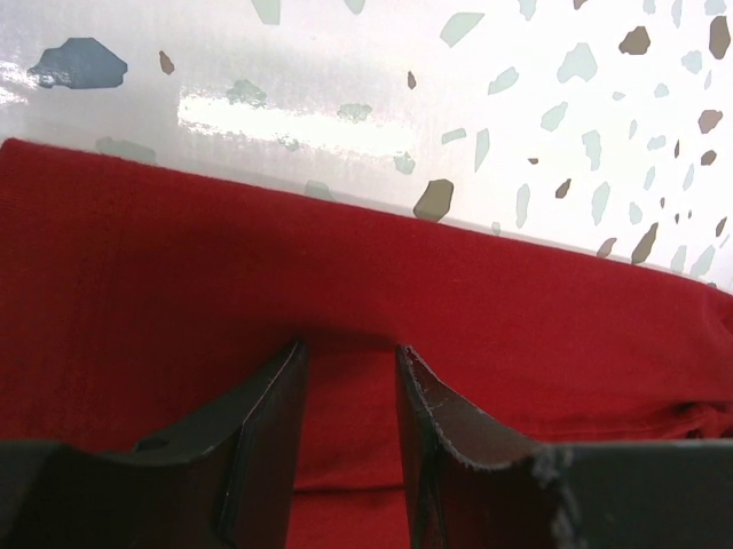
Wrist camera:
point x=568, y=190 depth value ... 0.193 metres
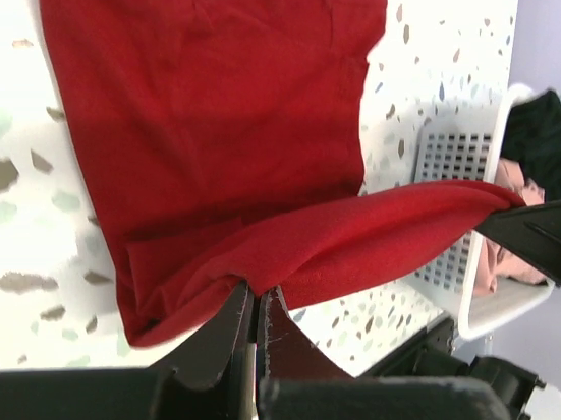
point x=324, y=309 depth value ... 0.407 metres
